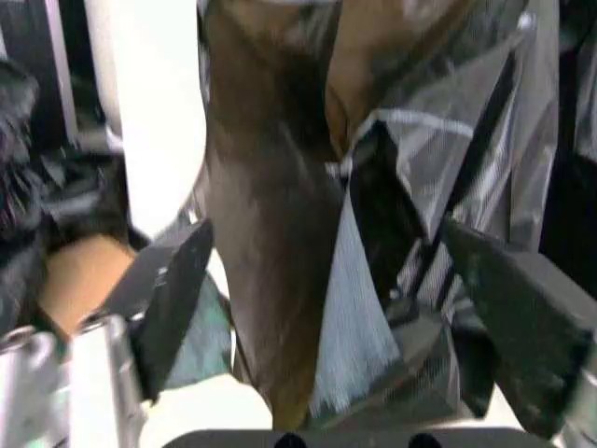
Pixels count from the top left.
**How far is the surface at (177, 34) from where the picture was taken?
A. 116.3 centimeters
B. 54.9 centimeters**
B

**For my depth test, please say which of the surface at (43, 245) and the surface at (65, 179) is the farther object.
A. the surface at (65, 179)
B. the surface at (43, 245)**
A

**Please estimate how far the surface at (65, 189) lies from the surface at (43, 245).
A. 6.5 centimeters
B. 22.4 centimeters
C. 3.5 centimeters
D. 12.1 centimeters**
D

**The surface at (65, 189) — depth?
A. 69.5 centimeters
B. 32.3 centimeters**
A

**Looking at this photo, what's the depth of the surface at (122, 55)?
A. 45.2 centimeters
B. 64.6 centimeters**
B

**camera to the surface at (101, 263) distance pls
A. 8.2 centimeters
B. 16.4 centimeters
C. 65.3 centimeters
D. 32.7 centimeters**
C

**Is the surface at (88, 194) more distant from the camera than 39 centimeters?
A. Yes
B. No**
A

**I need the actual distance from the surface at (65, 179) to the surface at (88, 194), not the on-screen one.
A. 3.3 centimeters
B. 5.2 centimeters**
B

